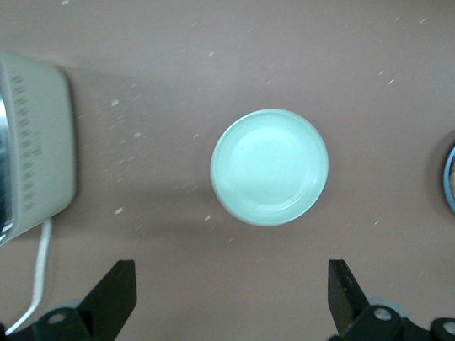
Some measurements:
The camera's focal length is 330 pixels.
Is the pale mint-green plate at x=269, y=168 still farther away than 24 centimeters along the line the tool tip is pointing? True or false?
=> true
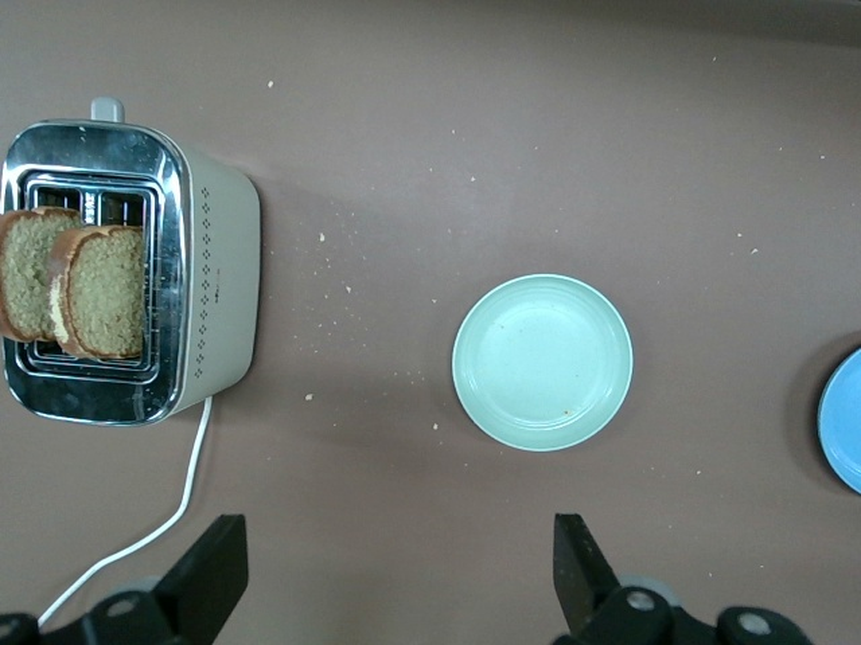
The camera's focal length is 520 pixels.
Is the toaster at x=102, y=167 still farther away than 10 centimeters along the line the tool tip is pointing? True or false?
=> true
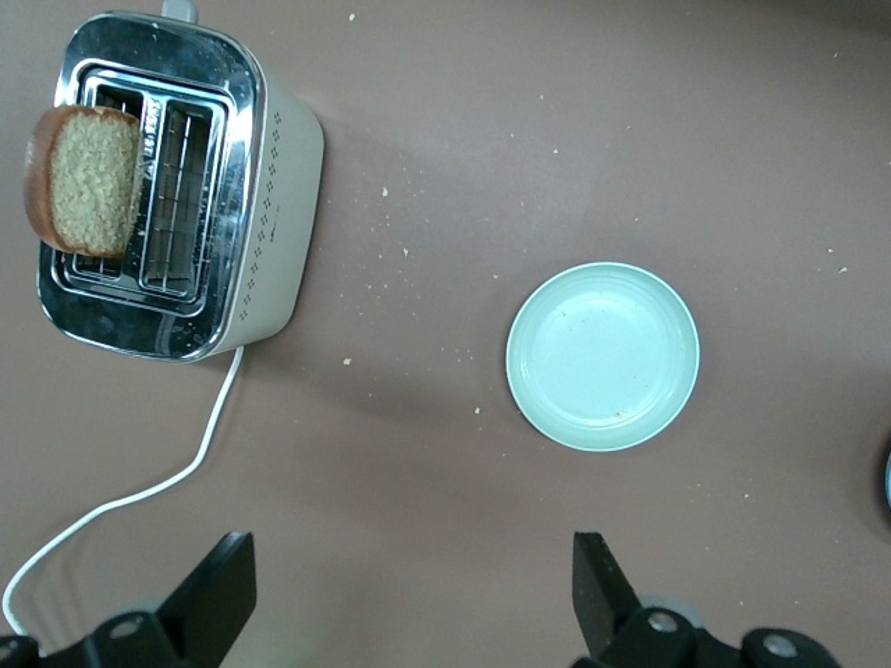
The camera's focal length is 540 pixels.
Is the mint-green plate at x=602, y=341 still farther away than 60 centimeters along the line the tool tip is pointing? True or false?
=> false
